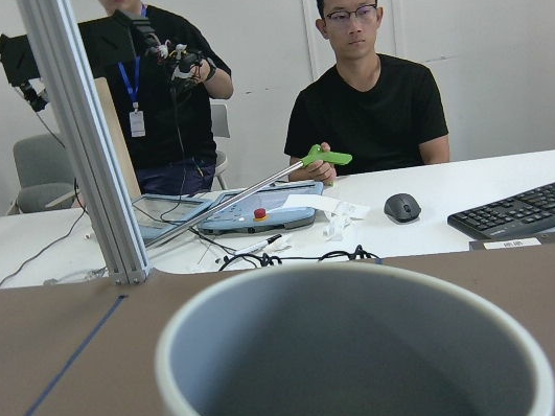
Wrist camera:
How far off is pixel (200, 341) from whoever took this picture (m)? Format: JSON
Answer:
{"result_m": 0.125}
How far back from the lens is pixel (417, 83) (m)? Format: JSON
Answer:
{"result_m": 1.450}
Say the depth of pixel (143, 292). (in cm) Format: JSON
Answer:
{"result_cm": 76.4}
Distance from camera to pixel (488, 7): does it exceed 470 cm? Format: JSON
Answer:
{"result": false}
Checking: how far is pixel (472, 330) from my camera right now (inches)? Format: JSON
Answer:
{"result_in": 4.8}
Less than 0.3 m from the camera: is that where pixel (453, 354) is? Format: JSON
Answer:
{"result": true}
